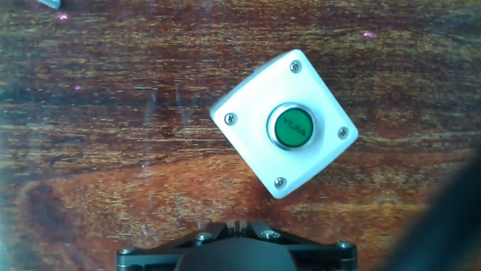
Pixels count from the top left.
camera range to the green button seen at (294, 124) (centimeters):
20.1
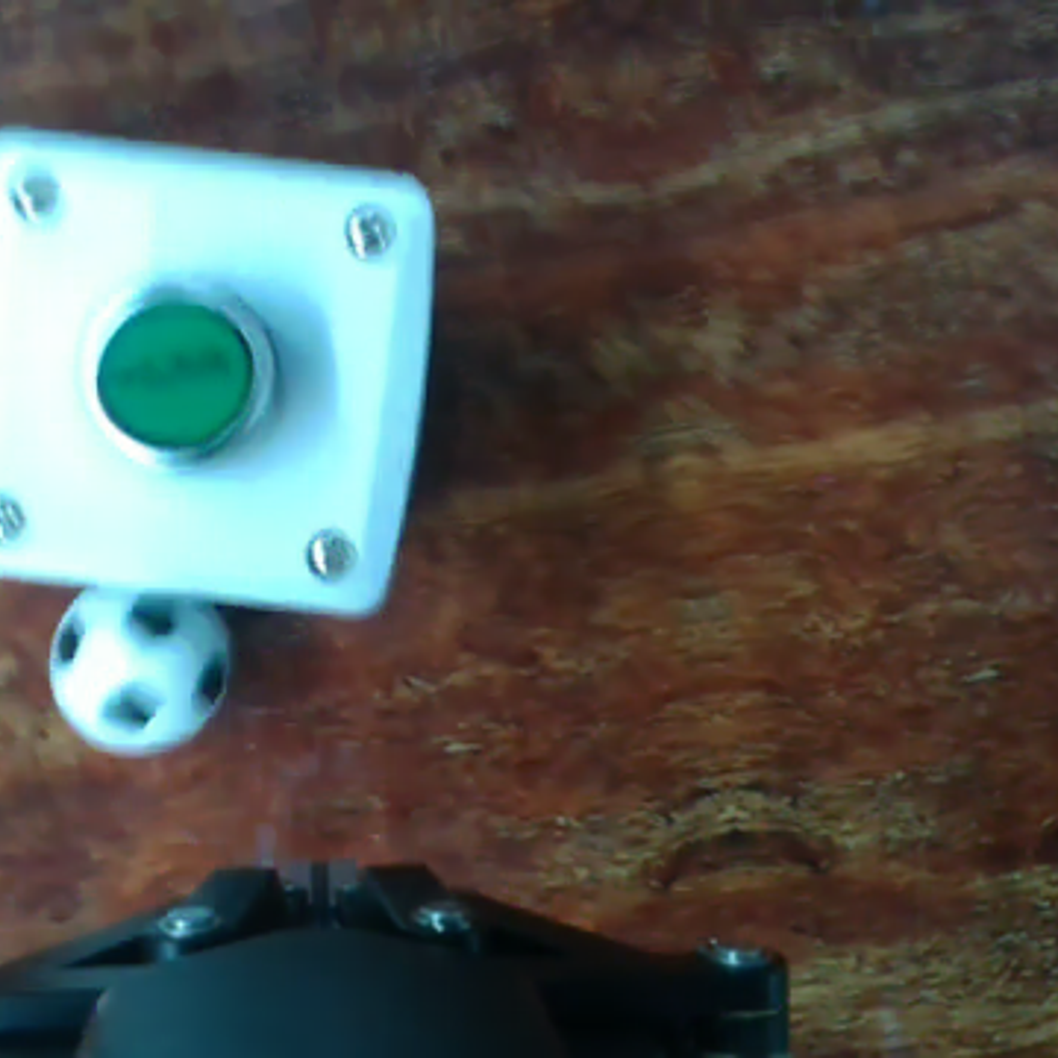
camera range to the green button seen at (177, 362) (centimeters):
19.7
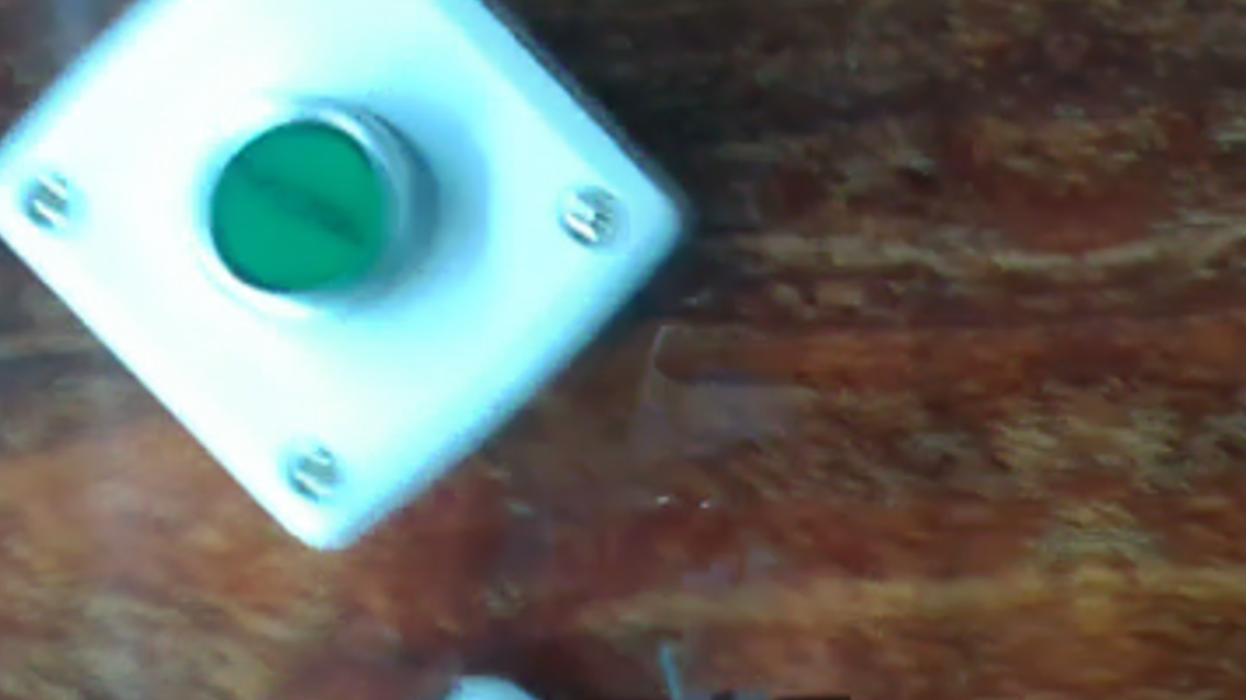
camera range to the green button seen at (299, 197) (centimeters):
20.5
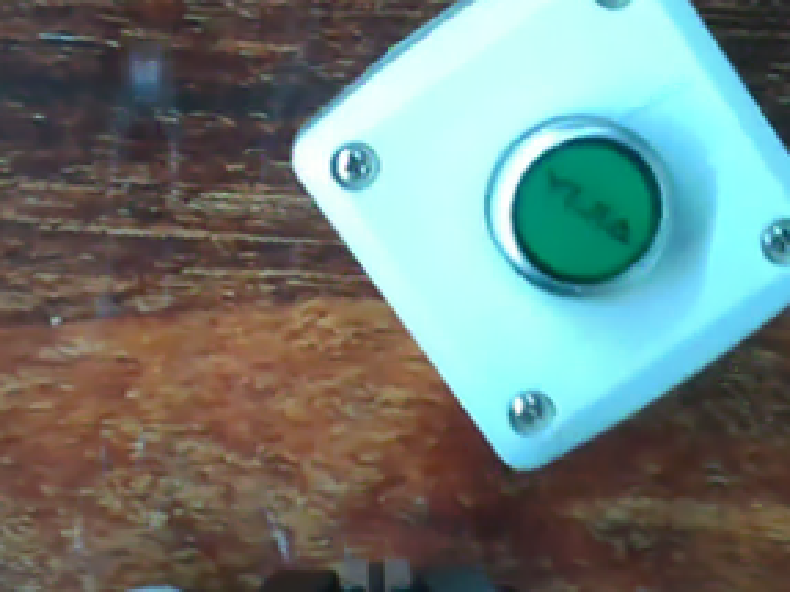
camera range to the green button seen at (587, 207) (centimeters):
19.6
